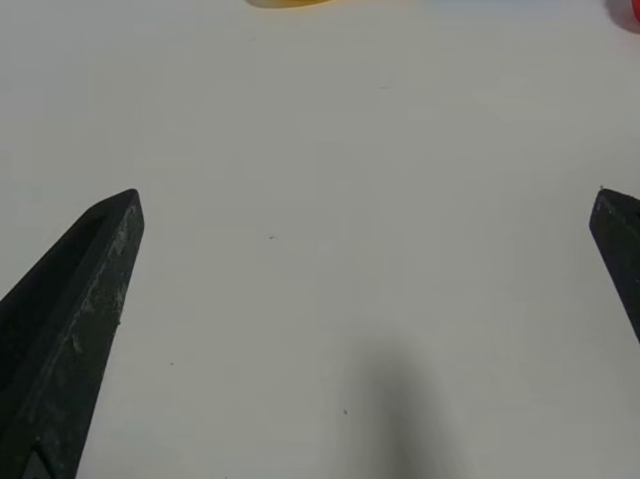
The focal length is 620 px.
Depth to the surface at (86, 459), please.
18.6 cm
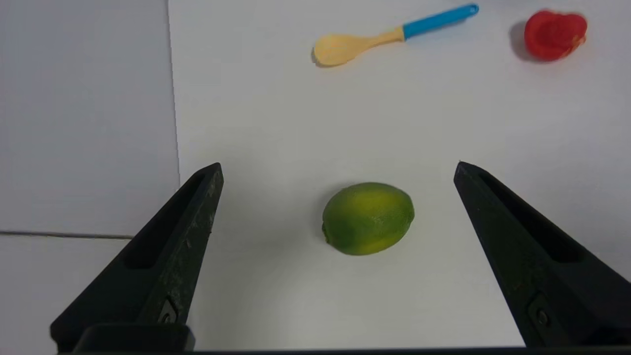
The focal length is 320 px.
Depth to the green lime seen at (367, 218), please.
27.0 cm
